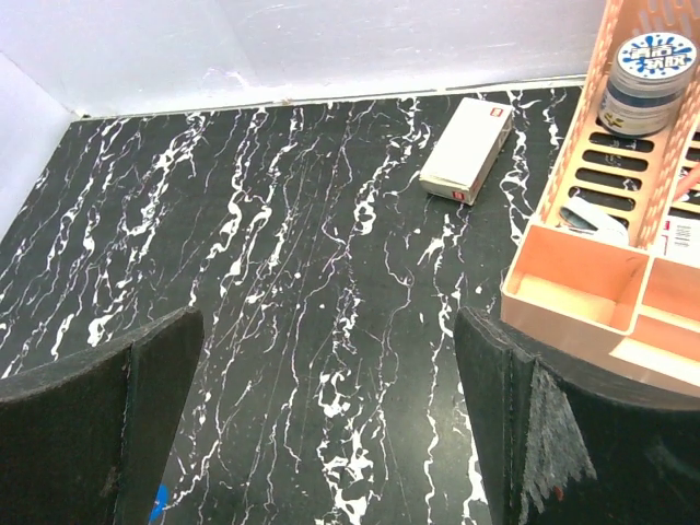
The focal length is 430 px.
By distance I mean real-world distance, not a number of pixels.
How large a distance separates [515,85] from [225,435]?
495 millimetres

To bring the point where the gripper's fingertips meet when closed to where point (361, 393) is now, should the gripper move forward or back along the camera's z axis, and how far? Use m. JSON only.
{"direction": "forward", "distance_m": 0.241}

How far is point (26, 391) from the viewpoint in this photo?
0.072 meters

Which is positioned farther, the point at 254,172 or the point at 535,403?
the point at 254,172

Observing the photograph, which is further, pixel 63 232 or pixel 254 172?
pixel 63 232

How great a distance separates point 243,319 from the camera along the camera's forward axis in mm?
460

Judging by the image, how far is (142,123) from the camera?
2.213 feet

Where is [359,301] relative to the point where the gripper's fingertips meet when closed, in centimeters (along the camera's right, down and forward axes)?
(1.7, 1.8, 28.3)

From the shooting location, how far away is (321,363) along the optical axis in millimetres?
414

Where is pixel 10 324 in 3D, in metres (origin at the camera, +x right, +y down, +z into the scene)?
(-0.445, 0.075, 0.556)

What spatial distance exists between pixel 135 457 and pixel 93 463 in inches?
0.68

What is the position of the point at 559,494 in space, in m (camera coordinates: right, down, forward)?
(0.039, 0.043, 0.079)

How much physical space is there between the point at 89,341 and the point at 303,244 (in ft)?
0.930

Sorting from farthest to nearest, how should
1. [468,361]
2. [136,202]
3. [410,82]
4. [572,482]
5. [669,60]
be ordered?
1. [136,202]
2. [410,82]
3. [669,60]
4. [468,361]
5. [572,482]

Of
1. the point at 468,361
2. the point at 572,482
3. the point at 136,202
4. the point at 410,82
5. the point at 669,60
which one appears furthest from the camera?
the point at 136,202

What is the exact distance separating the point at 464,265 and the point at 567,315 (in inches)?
5.49

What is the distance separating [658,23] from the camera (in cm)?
39.1

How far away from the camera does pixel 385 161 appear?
1.653 ft

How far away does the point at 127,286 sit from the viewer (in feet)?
1.733

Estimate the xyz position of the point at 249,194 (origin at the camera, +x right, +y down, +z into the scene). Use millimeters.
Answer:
(-127, -91, 540)

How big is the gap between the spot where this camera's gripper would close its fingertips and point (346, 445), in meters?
0.264

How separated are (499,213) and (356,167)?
0.576ft

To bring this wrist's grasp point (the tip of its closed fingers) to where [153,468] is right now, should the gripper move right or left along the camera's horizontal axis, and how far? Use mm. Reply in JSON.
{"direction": "left", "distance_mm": 42}

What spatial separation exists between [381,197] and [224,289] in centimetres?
20.4

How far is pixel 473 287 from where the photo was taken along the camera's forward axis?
40.6 centimetres

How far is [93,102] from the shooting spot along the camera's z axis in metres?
0.712
